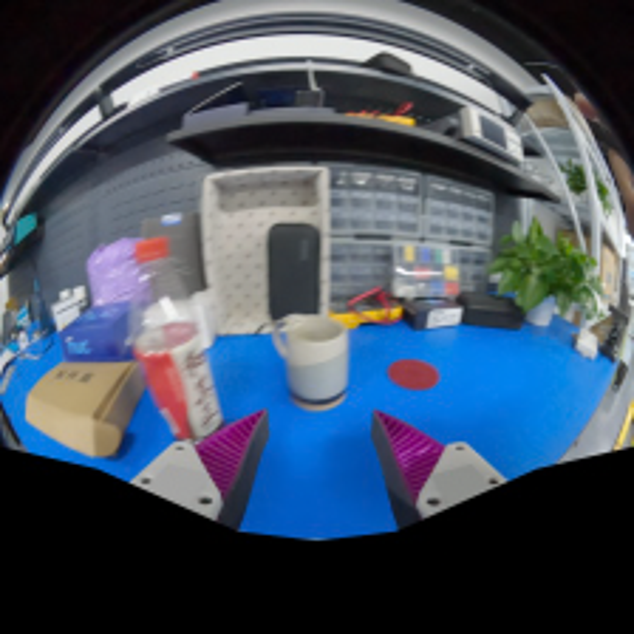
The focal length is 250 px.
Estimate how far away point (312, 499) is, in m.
0.186
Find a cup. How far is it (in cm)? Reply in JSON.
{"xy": [315, 360], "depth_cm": 28.4}
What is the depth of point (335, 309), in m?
0.560
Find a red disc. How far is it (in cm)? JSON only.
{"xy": [414, 372], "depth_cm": 38.8}
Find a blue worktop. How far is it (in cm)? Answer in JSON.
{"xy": [496, 397], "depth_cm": 29.7}
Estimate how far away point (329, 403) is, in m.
0.311
